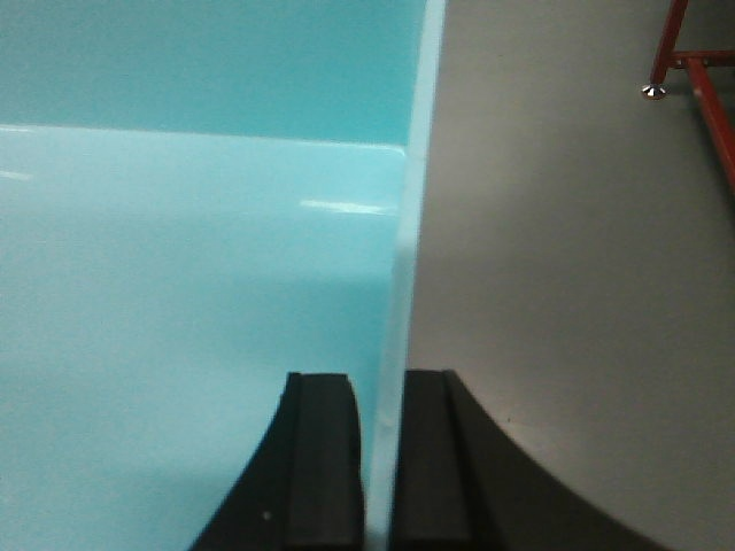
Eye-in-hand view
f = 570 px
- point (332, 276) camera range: 0.257 meters
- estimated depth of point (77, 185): 0.320 meters
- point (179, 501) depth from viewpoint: 0.191 meters
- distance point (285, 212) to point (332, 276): 0.048 meters
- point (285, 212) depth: 0.285 meters
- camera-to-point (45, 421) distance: 0.212 meters
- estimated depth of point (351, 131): 0.275 meters
